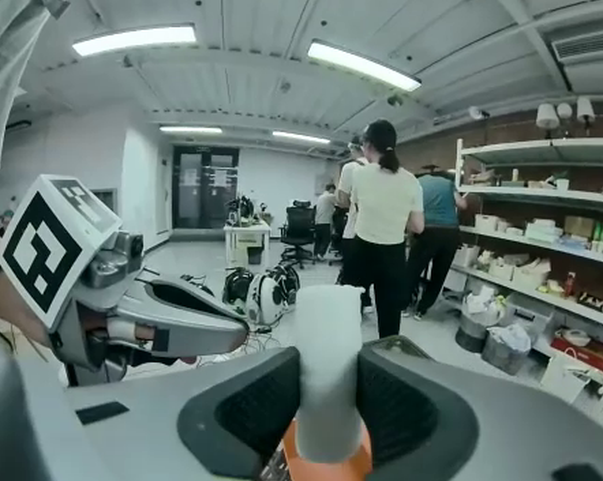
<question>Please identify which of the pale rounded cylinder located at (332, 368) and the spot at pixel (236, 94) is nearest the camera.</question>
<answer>The pale rounded cylinder located at (332, 368) is in front.</answer>
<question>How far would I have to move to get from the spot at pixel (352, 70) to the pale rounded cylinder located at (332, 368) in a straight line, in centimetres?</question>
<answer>About 302.2cm.</answer>
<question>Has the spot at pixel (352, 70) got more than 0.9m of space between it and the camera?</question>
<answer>Yes.</answer>
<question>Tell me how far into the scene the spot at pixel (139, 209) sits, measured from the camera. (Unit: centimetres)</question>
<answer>Roughly 334.6cm.</answer>
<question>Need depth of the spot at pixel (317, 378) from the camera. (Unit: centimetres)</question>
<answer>Maybe 8.6cm.</answer>
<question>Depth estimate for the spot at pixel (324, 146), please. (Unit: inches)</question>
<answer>The camera is 189.9in from the spot at pixel (324, 146).</answer>
